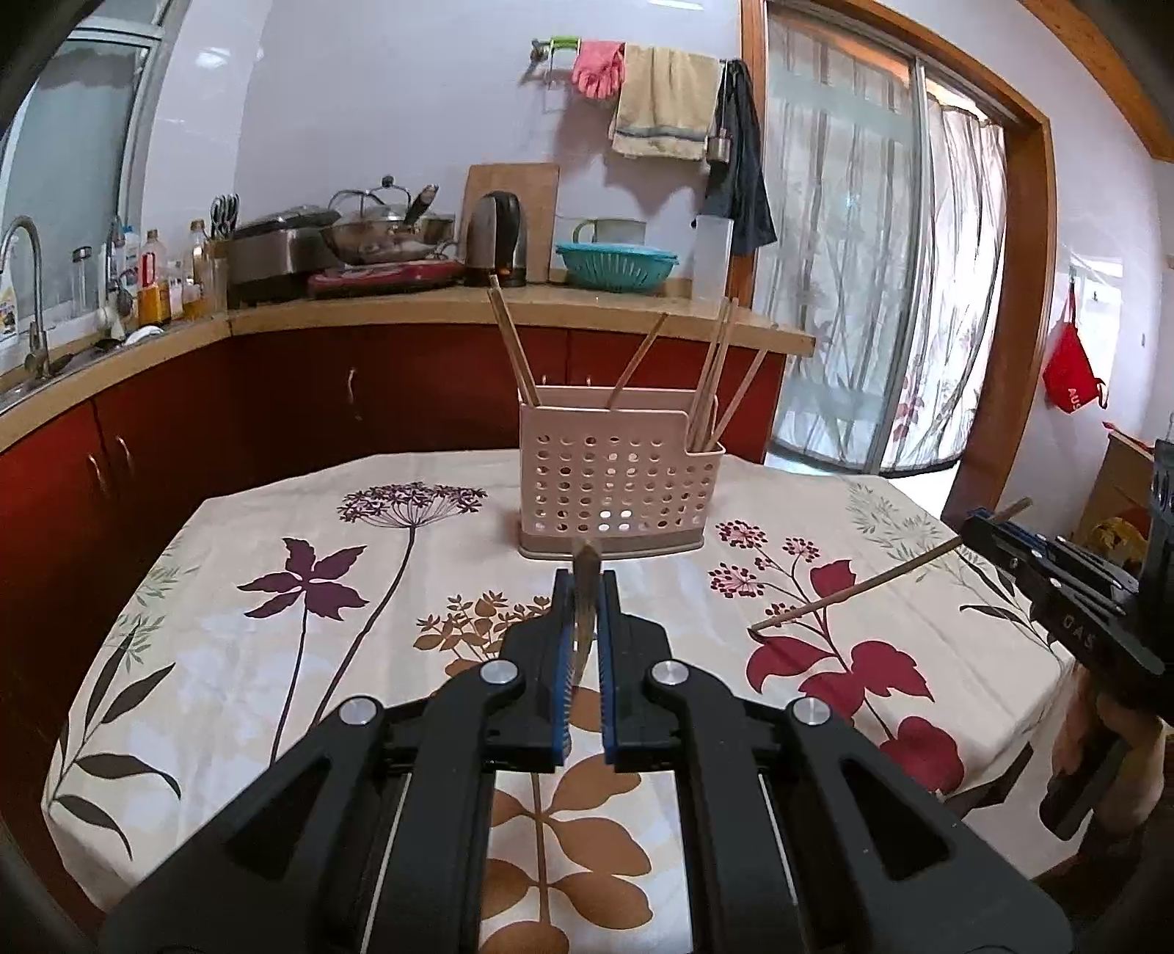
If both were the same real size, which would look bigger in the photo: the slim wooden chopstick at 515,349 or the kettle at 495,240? The slim wooden chopstick.
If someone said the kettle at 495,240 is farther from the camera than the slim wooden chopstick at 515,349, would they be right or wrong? Right.
